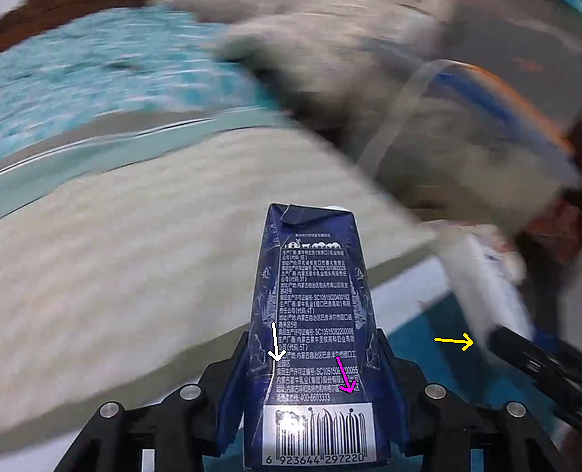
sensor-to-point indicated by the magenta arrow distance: 77 mm
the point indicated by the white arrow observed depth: 86 mm
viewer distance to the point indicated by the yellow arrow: 217 mm
